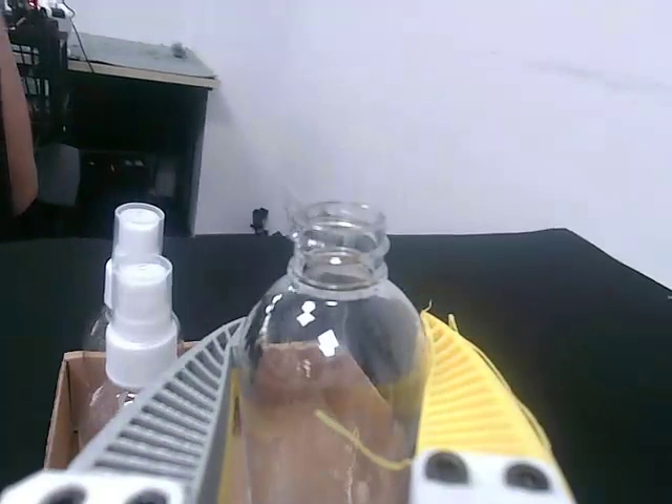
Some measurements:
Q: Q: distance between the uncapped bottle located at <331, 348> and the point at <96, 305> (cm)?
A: The 3D distance between the uncapped bottle located at <331, 348> and the point at <96, 305> comes to 31.0 centimetres.
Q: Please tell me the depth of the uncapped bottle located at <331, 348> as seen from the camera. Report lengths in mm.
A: Along the camera's viewing axis, the uncapped bottle located at <331, 348> is 99 millimetres out.
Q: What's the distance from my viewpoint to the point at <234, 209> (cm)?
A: In this image, the depth of the point at <234, 209> is roughly 207.9 centimetres.
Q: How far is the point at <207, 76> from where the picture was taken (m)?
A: The point at <207, 76> appears at a camera distance of 1.670 metres.
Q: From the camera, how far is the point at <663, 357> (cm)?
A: The point at <663, 357> appears at a camera distance of 46.0 centimetres.
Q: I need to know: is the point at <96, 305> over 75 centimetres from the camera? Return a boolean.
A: false
